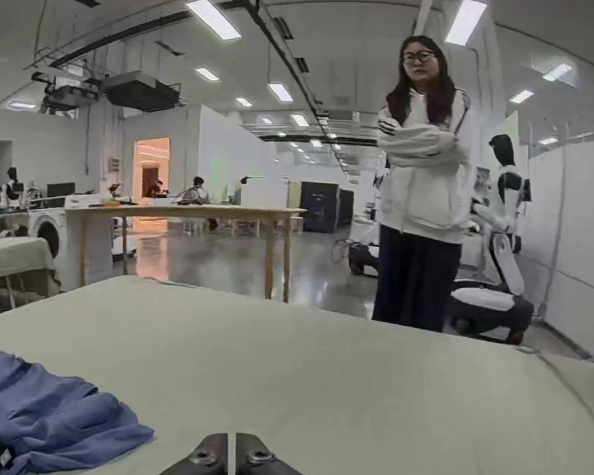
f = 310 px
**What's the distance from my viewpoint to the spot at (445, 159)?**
44.2 in.

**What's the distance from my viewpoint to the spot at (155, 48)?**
236.1 in.

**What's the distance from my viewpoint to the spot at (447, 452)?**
14.4 in.

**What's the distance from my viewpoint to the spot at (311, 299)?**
108.7 in.

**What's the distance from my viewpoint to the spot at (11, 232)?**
100.0 in.

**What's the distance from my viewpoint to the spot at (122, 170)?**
279.3 in.

